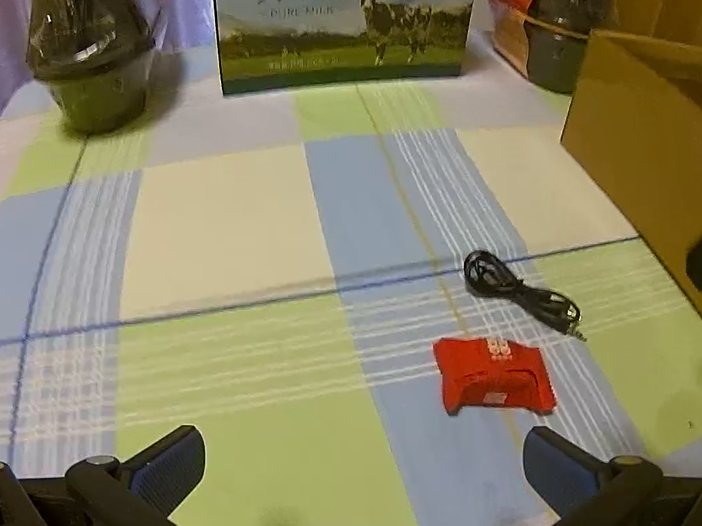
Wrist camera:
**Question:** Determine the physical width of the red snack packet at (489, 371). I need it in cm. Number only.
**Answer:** 3.9

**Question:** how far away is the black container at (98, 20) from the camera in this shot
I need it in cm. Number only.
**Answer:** 34.4

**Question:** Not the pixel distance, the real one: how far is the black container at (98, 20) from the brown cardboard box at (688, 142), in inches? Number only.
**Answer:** 19.4

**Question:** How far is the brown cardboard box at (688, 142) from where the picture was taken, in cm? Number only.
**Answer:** 30.5

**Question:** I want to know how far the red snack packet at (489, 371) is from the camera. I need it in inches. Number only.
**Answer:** 10.7

